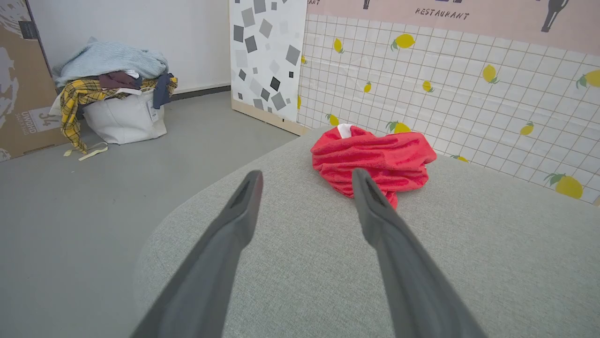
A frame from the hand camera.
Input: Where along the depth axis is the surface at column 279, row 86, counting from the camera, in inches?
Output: 50.3 inches from the camera.
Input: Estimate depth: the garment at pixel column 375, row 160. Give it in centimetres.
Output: I'd say 30.1 centimetres.
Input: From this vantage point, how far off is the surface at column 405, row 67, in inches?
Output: About 35.0 inches.
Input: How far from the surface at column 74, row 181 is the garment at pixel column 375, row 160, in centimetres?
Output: It's about 116.1 centimetres.
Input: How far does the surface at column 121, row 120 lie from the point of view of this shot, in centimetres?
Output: 107.6 centimetres from the camera.
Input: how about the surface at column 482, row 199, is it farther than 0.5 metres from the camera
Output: no
